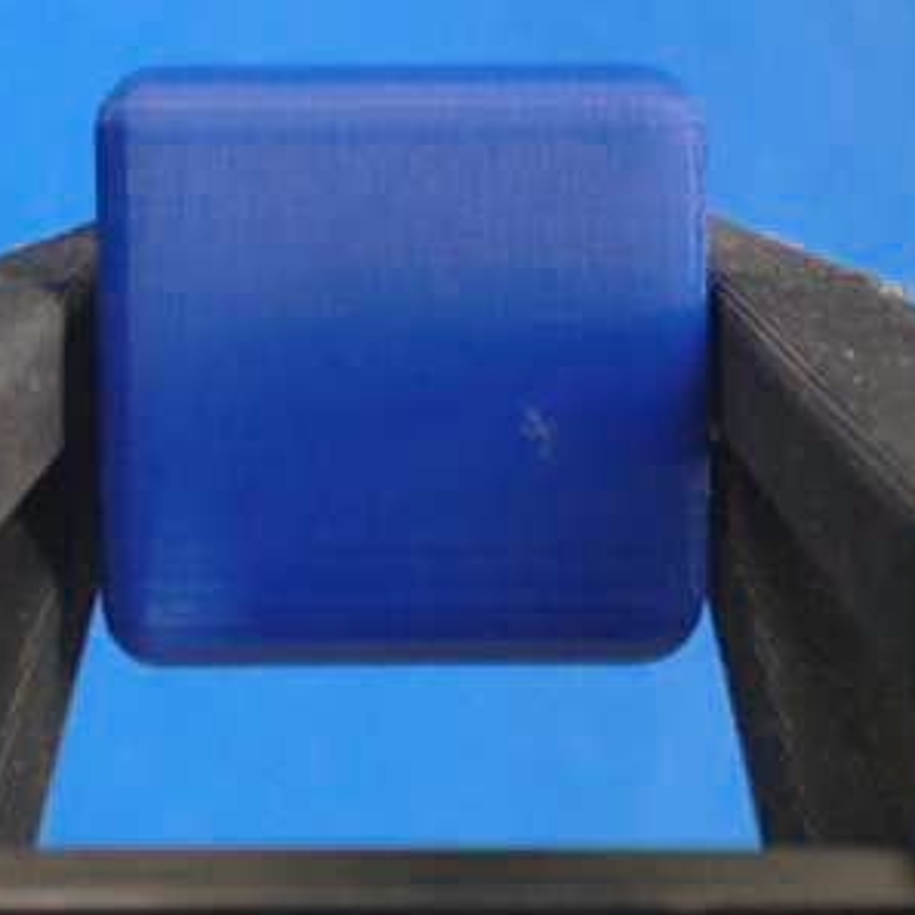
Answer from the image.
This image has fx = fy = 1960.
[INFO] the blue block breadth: 1.7 inches.
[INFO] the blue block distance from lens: 5.4 inches.
